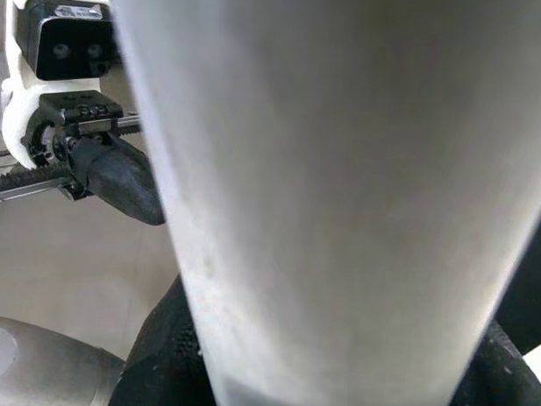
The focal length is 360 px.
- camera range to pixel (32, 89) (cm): 19.2
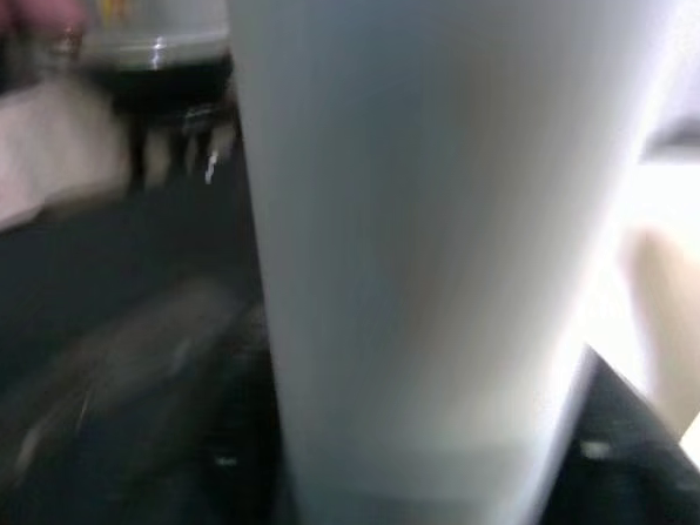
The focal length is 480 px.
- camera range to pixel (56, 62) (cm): 81.5
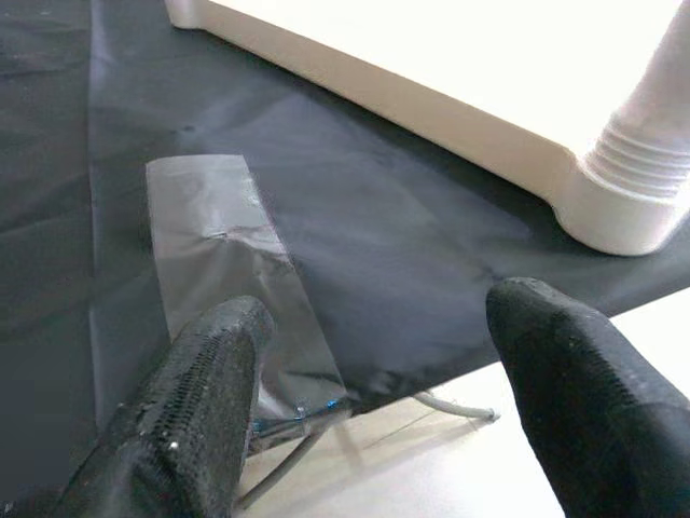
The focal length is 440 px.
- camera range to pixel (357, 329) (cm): 16.0
